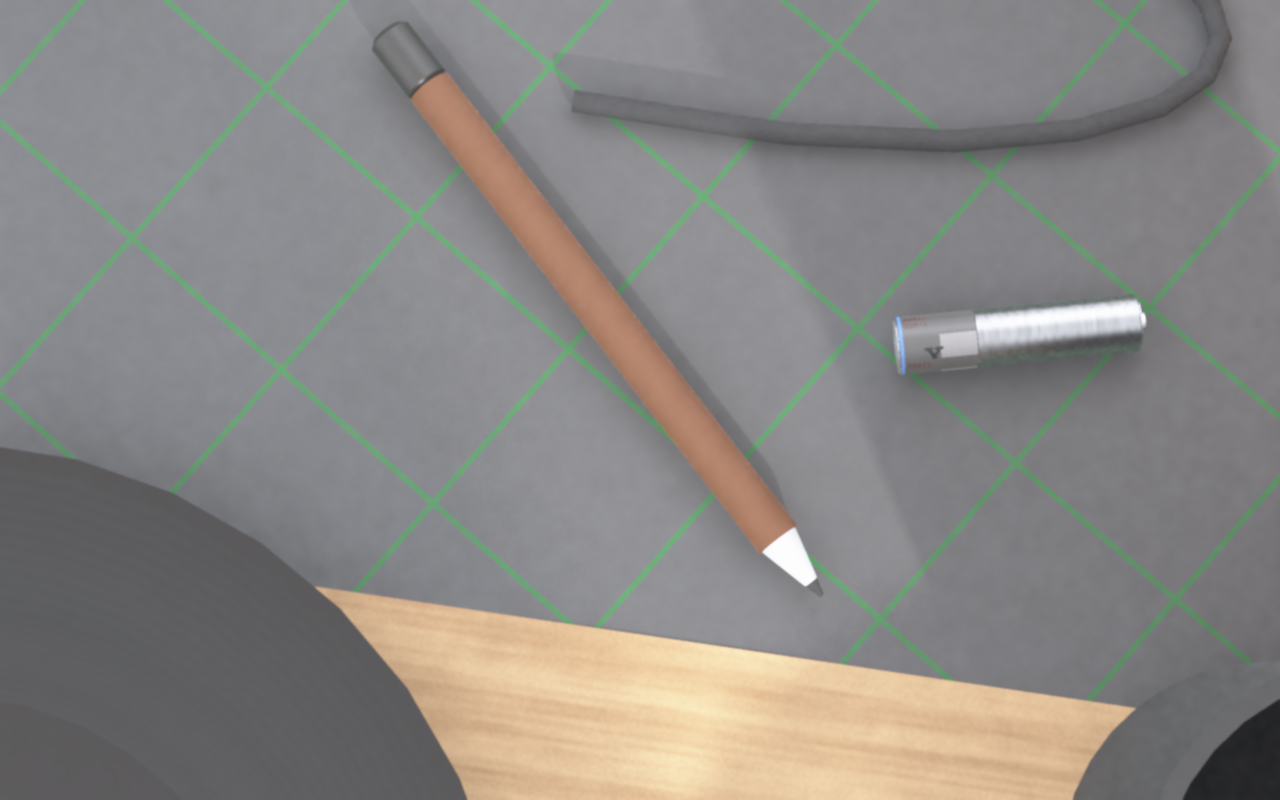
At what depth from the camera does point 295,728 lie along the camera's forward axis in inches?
19.13

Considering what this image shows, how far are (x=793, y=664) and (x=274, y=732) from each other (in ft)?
0.309

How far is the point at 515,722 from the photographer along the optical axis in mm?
497

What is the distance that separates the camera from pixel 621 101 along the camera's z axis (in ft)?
1.657

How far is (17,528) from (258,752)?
2.33 inches

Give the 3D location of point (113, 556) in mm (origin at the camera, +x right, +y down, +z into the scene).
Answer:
(-94, 28, 489)

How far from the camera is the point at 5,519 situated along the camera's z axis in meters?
0.491

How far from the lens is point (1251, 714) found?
39.6cm

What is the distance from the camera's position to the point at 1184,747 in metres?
0.400

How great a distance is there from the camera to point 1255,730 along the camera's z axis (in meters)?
0.487

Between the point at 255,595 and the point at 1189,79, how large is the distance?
7.63 inches

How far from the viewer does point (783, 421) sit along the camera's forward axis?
0.501 metres

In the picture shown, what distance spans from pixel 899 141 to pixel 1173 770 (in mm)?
150

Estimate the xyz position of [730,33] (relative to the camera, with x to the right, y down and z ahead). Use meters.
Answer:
(0.017, -0.068, 0.510)

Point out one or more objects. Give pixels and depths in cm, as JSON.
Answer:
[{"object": "pen", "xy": [594, 300], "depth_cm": 49.6}]
